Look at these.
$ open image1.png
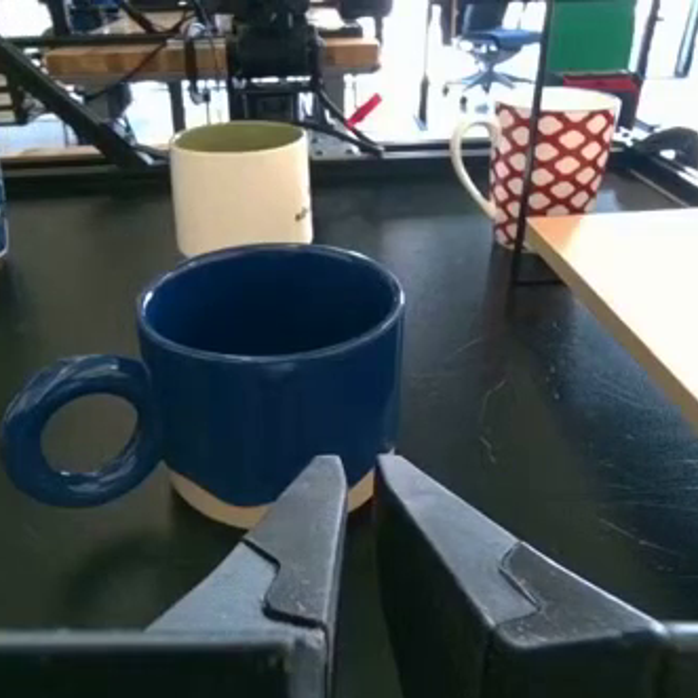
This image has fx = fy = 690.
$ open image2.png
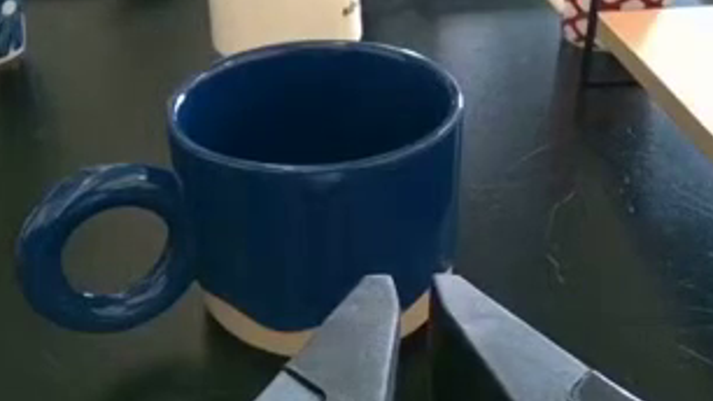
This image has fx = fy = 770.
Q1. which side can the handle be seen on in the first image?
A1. left

